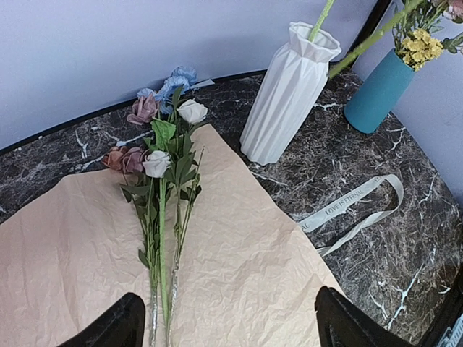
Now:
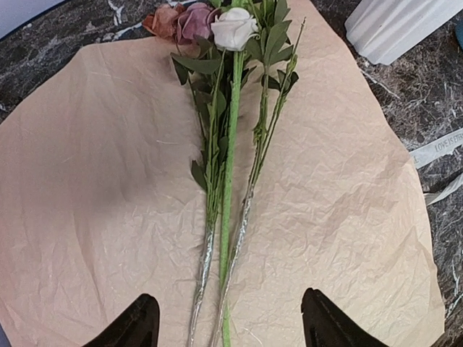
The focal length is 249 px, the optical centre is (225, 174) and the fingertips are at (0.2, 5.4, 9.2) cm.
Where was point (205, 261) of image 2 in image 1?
[153, 312]
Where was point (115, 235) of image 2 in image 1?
[92, 298]
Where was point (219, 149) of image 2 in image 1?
[154, 241]
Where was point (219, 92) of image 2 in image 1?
[151, 206]
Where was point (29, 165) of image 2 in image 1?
[29, 253]
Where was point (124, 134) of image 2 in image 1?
[95, 235]
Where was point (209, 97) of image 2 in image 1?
[145, 209]
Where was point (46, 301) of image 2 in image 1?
out of view
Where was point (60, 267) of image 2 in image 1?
[53, 323]
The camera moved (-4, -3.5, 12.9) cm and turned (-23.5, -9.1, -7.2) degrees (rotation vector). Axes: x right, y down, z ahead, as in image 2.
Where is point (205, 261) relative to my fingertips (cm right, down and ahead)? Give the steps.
Match in image 1: (153, 312)
Lens distortion: too large to triangulate
Estimated depth ≈ 21.4 cm
Right of the camera ≈ -1.7 cm
Down from the camera ≈ 7.8 cm
From the fingertips = (right, down, depth) - fingertips = (-1.7, 7.8, 21.4) - (0.2, 5.4, 9.2) = (-1.9, 2.4, 12.2) cm
Is that point where the fingertips would close? no
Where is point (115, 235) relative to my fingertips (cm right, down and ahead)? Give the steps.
Match in image 1: (92, 298)
Lens distortion: too large to triangulate
Estimated depth ≈ 20.1 cm
Right of the camera ≈ -9.7 cm
Down from the camera ≈ 5.4 cm
From the fingertips = (right, down, depth) - fingertips = (-9.7, 5.4, 20.1) - (0.2, 5.4, 9.2) = (-9.9, 0.0, 10.9) cm
Is that point where the fingertips would close? no
